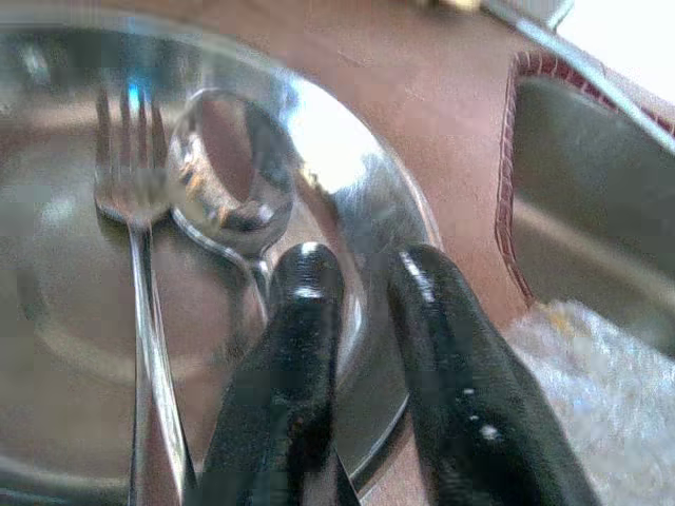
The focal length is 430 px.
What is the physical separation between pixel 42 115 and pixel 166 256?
2.69 inches

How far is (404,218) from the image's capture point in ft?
0.523

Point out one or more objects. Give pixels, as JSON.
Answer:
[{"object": "fork", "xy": [137, 274]}, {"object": "spoon", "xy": [227, 174]}]

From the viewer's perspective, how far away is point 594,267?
0.466 meters

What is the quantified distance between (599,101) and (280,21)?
0.304 meters

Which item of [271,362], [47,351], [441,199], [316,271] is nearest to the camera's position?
[271,362]

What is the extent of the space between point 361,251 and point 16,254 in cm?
10.8

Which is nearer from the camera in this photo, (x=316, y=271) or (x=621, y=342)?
(x=316, y=271)

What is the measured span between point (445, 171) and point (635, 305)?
36.9cm

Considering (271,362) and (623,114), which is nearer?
(271,362)

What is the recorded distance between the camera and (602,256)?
0.478m

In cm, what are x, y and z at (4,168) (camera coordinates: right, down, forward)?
(-11.0, -2.8, 13.8)

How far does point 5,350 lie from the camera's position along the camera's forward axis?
4.40 inches

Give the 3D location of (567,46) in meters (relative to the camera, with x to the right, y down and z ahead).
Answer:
(0.205, -0.186, 0.383)

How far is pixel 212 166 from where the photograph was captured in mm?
151

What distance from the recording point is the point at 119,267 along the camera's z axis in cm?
13.5

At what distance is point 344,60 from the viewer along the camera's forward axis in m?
0.242

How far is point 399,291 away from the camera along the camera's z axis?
0.290 ft
